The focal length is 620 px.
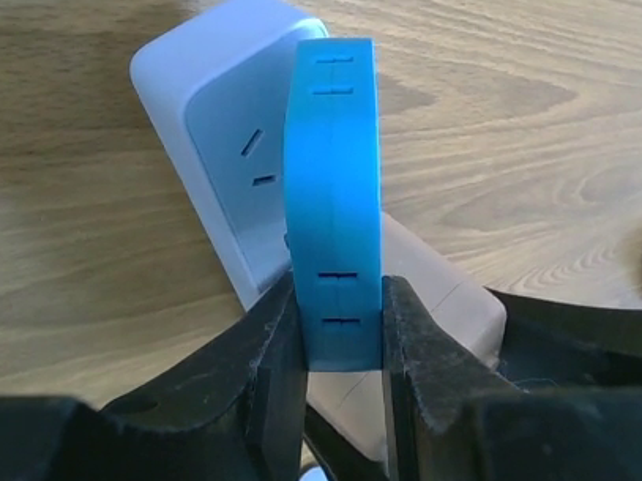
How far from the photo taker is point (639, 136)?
1.468 feet

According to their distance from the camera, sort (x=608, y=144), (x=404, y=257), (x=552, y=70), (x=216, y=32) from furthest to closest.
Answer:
(x=608, y=144) > (x=552, y=70) > (x=404, y=257) > (x=216, y=32)

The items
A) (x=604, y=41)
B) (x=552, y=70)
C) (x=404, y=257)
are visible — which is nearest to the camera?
(x=404, y=257)

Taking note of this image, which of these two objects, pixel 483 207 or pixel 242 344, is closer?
pixel 242 344

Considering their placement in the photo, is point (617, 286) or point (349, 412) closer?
point (349, 412)

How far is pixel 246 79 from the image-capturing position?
14.1 centimetres

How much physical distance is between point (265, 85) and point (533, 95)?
0.727 ft

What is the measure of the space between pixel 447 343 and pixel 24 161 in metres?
0.127

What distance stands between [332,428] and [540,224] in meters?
0.265

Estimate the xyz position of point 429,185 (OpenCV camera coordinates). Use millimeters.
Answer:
(53, -27, 295)

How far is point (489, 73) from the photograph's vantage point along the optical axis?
0.285 m

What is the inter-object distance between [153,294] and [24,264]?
4.6 centimetres

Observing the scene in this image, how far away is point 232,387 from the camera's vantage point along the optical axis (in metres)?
0.083

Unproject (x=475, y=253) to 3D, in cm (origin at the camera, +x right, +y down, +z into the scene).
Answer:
(9.1, 0.7, 35.8)

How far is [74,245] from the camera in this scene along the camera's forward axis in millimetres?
190

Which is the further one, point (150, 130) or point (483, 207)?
point (483, 207)

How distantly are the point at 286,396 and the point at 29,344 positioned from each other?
114mm

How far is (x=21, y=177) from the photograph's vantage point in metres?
0.170

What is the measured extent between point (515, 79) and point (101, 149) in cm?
20.9

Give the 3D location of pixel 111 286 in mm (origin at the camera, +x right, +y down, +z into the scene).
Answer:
(-67, 15, 205)

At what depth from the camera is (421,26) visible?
241mm

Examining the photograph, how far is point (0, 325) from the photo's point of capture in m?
0.186

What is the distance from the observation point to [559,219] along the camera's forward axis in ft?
1.365
